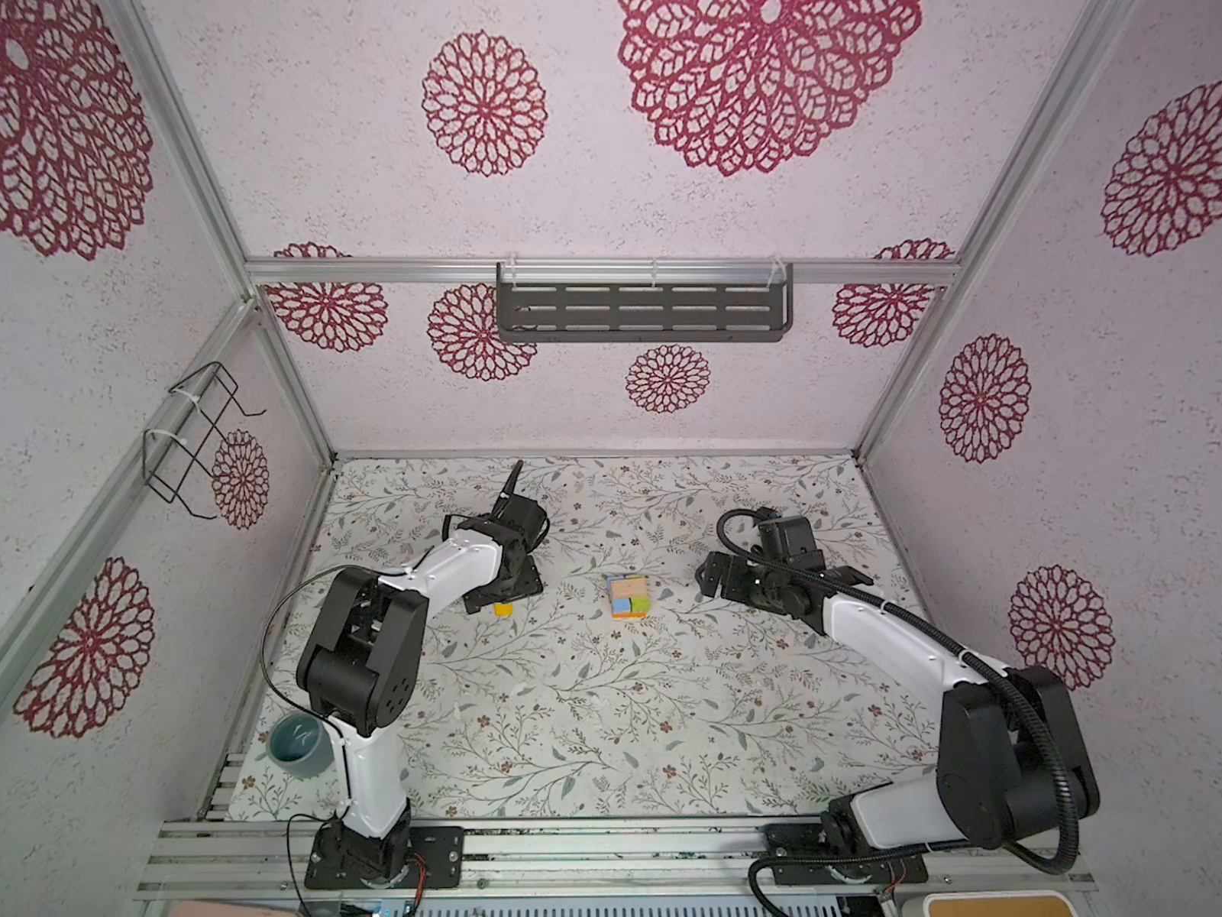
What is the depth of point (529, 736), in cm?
86.1
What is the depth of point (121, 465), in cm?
70.8
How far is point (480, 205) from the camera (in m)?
0.89
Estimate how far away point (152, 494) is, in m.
0.71
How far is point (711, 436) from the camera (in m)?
1.27
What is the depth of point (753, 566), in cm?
81.9
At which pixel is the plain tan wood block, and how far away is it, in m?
(633, 588), 0.969 m
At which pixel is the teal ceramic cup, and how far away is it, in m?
(297, 743), 0.839 m
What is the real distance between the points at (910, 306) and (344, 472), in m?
1.15
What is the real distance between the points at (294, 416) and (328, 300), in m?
0.27
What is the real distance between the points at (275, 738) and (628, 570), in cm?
61.5
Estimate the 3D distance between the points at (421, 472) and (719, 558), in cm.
67.2
